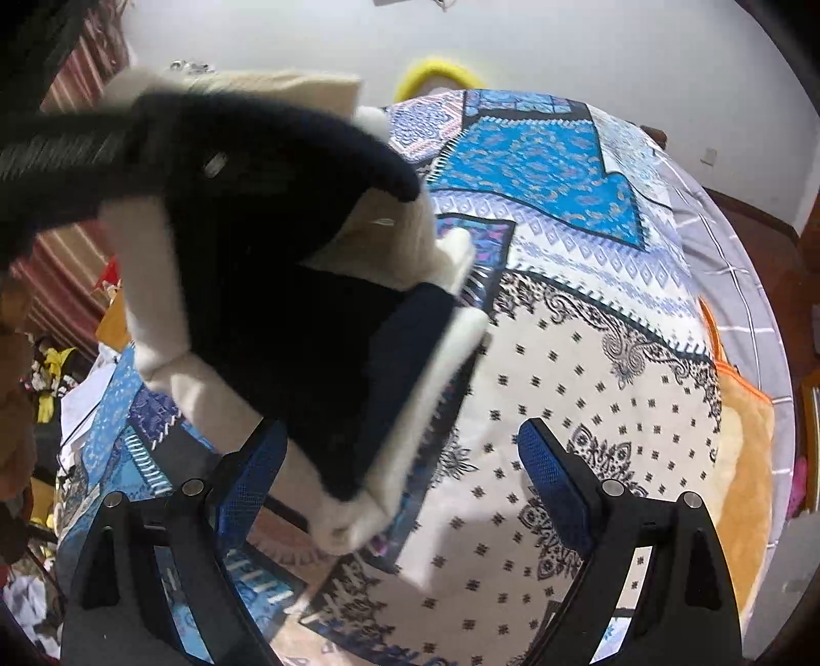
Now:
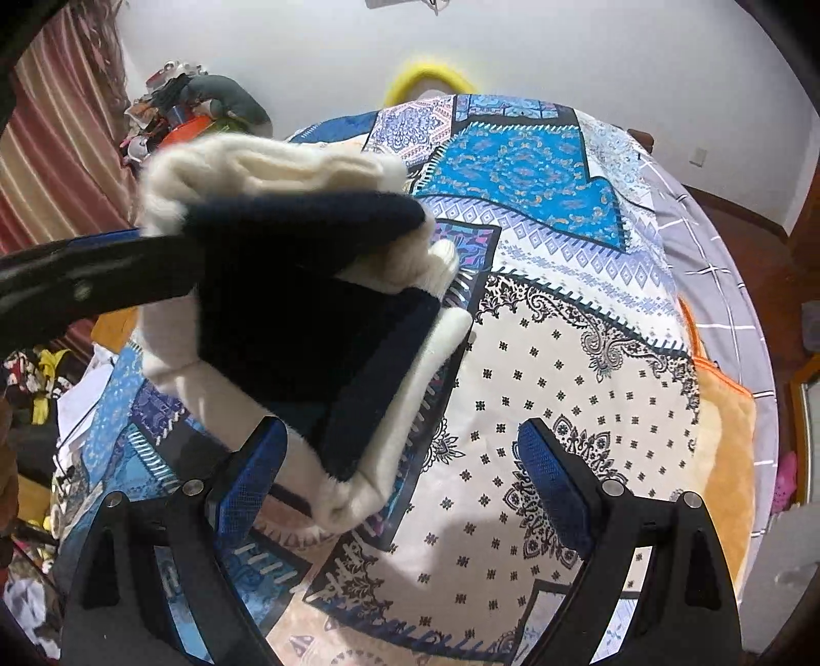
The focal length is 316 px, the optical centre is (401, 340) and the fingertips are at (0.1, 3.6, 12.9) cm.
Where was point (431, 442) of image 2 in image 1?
[441, 454]
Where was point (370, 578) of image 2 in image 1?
[371, 600]
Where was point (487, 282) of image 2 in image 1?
[503, 280]
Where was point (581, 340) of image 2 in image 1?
[602, 343]
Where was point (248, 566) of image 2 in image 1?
[241, 583]
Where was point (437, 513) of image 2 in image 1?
[446, 532]
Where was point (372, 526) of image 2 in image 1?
[375, 546]
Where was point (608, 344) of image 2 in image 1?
[630, 347]
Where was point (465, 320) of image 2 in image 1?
[480, 321]
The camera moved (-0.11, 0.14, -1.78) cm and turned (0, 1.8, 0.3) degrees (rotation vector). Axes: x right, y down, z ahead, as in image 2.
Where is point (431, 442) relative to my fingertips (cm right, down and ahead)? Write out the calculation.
Match in image 1: (441, 454)
Lens distortion: too large to triangulate
Estimated depth: about 18.6 cm
Right of the camera: about 1.9 cm
Down from the camera: about 6.2 cm
From the fingertips = (right, down, depth) - fingertips = (1.9, 6.2, 18.6) - (0.1, 3.6, 12.9) = (1.8, 2.6, 5.7) cm
Between the fingers? no
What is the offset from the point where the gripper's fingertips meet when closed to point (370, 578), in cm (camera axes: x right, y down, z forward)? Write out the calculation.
Match in image 1: (371, 600)
Lens distortion: too large to triangulate
Estimated depth: about 13.4 cm
Right of the camera: about -1.7 cm
Down from the camera: about 12.8 cm
From the fingertips = (right, down, depth) - fingertips = (-1.7, 12.8, 13.4) - (0.1, 3.6, 12.9) = (-1.8, 9.2, 0.5) cm
Between the fingers? no
